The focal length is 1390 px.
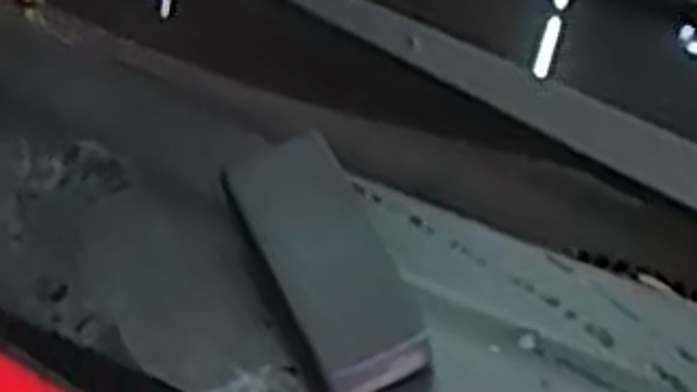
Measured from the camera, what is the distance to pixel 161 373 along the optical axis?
547mm

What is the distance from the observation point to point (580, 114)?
0.61 meters

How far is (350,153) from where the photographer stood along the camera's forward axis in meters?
0.65

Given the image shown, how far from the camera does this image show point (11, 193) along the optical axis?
605 mm

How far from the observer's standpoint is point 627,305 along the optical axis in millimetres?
542

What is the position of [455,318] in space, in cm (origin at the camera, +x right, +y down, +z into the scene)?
(4.1, 4.7, 54.0)

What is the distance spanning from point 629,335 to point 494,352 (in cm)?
5.1

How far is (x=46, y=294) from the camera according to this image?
571mm

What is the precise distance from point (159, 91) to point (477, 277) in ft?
0.67

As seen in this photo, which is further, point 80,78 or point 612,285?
point 80,78

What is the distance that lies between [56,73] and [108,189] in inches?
4.06

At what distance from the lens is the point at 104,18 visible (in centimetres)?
79.1

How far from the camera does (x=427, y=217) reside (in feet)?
1.90

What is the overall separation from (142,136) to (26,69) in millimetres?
95

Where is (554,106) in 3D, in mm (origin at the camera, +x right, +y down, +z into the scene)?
(90, -39, 614)

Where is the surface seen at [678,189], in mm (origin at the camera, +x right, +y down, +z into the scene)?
(136, -3, 586)

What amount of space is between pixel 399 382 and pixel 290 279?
0.06 meters

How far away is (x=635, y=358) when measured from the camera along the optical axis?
0.53m

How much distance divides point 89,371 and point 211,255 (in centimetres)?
6.8
